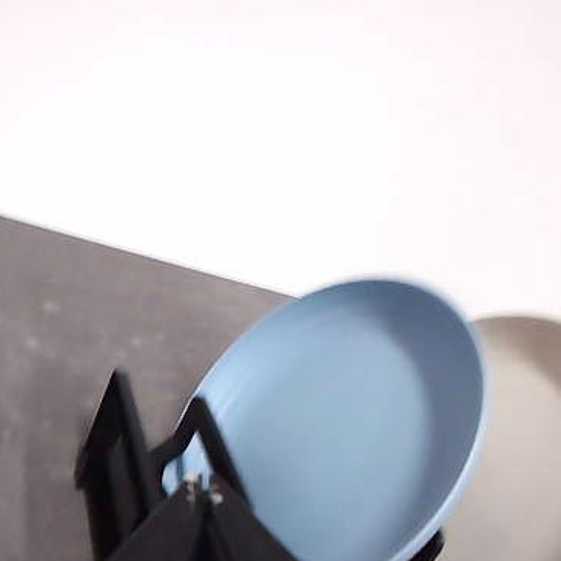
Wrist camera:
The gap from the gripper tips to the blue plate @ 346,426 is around 28.0 centimetres.
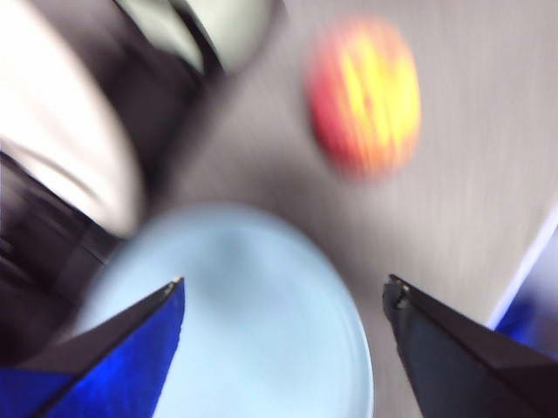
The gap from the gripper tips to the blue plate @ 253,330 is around 14.7 centimetres.
